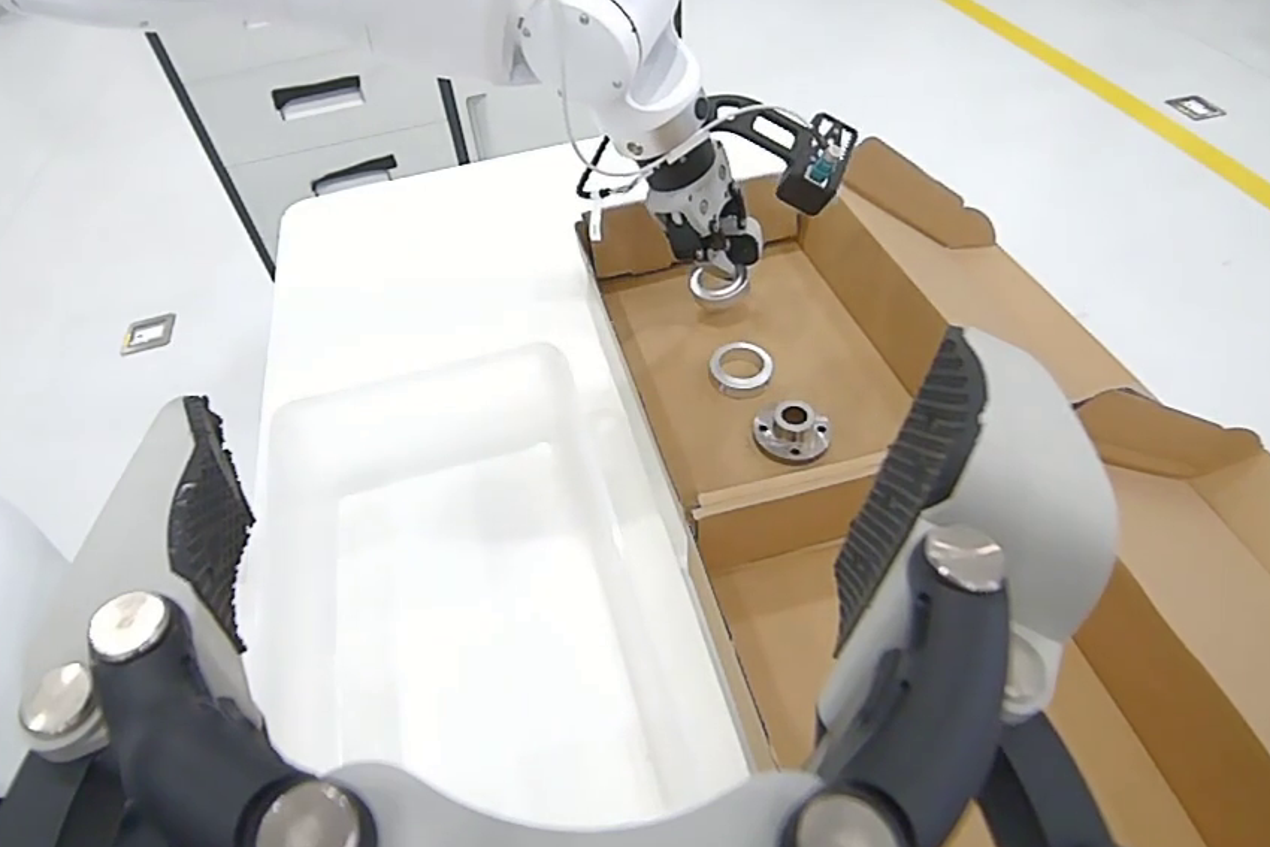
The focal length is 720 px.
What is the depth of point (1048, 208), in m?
1.764
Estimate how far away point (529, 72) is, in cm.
45.7
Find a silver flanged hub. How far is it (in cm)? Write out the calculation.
Location: (792, 433)
Endpoints: (753, 431), (829, 431)
Apparent size = 829 − 753 = 76 px
True size ≈ 5.6 cm
Distance = focal length × true size ÷ apparent size = 720 × 5.6 ÷ 76 = 53.1 cm
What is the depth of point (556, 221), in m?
0.750
